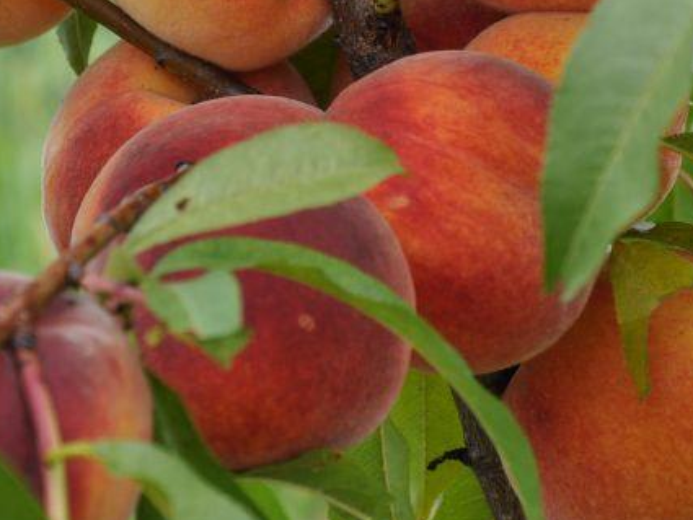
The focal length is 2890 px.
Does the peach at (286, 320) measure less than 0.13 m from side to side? yes
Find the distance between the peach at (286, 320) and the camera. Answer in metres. 0.540 m
